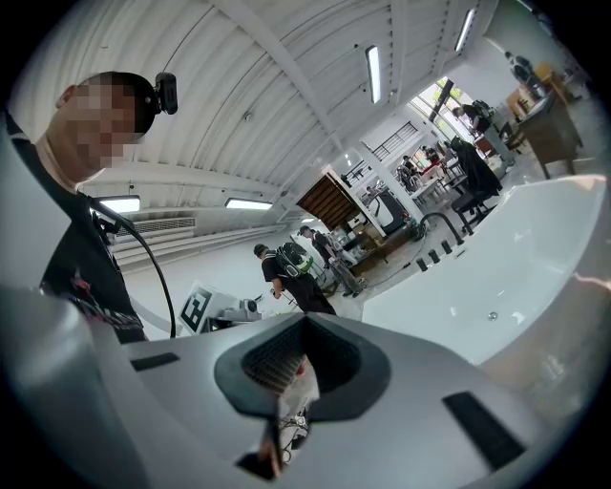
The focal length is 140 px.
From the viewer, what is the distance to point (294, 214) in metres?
4.527

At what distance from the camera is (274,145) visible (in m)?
1.956

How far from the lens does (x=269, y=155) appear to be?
2077 mm

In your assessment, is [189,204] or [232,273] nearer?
[189,204]

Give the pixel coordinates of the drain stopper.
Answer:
(493, 315)

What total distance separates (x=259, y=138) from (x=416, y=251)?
2.977 meters

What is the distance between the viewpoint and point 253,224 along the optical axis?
3.587m

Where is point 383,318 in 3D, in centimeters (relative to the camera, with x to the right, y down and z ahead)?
(45.6, 43.6, 71.5)

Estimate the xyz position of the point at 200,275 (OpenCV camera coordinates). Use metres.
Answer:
(-1.881, 0.590, 2.246)

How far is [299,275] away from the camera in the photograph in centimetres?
161.6

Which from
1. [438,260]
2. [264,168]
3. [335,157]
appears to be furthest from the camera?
[335,157]

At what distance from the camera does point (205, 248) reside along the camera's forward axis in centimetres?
251.5

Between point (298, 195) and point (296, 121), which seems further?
point (298, 195)

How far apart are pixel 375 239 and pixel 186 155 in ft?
11.941

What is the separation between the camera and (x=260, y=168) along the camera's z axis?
221.5cm

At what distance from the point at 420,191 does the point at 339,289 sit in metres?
2.715

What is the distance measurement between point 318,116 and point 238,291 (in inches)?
131.80

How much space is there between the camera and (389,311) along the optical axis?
0.720 meters
